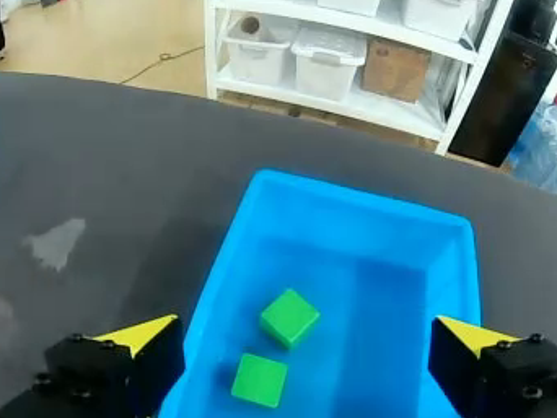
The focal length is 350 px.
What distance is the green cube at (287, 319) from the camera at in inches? 9.0 inches
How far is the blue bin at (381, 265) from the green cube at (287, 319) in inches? 4.0 inches
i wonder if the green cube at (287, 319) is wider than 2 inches no
